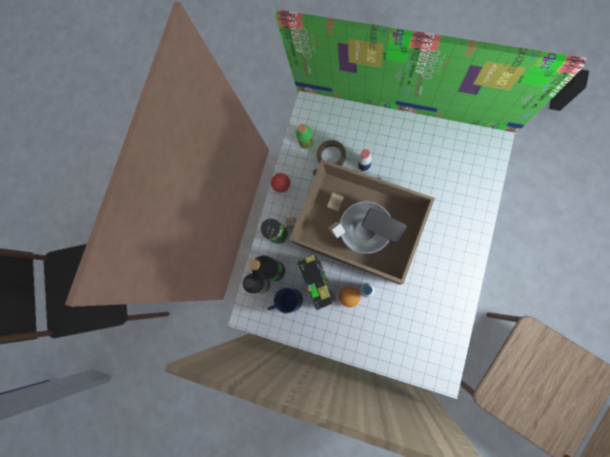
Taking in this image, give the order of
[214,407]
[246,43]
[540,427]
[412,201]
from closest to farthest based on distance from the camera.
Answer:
[412,201]
[540,427]
[214,407]
[246,43]

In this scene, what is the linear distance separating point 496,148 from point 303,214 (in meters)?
0.732

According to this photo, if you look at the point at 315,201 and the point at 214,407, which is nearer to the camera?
the point at 315,201

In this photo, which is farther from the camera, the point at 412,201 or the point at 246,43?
the point at 246,43

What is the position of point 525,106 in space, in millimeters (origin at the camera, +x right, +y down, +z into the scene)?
(696, -386, 1192)

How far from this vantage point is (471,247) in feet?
4.289

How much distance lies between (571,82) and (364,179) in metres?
1.480

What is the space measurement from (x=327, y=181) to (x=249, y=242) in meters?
1.009

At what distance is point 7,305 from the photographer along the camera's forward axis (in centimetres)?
167.4

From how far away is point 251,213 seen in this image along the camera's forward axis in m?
2.321

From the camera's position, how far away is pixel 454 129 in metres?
1.386

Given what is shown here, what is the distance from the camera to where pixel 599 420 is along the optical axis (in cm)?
189.3

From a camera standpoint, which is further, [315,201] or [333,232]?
[315,201]

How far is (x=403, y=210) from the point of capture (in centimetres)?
135.7

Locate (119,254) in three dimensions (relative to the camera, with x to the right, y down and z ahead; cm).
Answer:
(-58.8, 8.3, 120.0)

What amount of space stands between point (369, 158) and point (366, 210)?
18.5cm

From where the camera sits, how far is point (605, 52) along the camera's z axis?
7.217 feet

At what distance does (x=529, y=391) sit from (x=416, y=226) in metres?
0.880

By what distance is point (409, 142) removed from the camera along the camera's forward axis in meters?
1.400

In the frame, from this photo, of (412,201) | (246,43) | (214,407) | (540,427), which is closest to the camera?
(412,201)

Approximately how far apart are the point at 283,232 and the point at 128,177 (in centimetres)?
51.9

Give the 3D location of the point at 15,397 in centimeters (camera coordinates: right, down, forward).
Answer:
(-130.9, 76.6, 171.1)

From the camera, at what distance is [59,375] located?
2.308m
